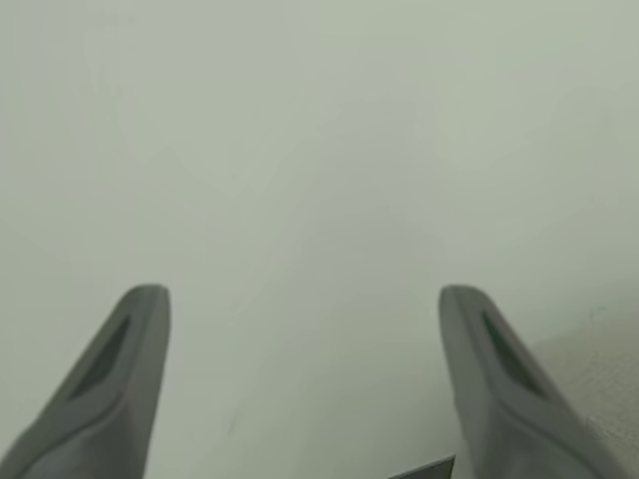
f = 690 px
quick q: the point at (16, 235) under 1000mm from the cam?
yes
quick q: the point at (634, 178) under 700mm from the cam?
no
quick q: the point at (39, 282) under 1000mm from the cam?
yes
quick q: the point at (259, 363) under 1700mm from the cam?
yes
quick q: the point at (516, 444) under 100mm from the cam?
yes
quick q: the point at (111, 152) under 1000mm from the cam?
yes
